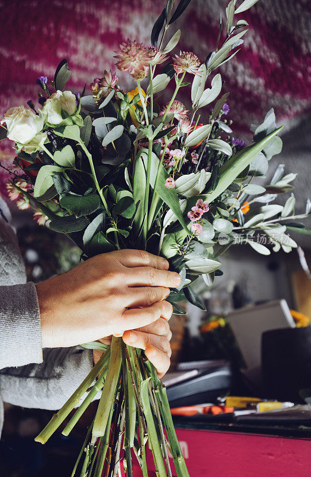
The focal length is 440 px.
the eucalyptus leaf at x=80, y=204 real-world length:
4.2 cm.
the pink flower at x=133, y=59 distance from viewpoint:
44.4 cm.
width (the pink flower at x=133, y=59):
4.2 cm.
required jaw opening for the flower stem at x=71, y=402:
1.0 cm.
